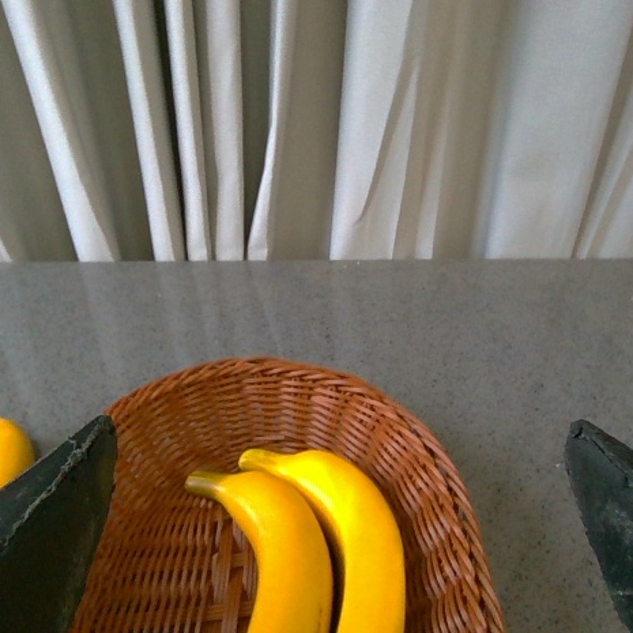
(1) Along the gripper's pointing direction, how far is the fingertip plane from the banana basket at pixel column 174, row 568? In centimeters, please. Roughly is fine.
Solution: 12 cm.
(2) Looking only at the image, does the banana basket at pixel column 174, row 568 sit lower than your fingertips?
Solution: Yes.
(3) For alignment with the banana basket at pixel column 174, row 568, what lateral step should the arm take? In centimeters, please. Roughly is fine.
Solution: 8 cm left.
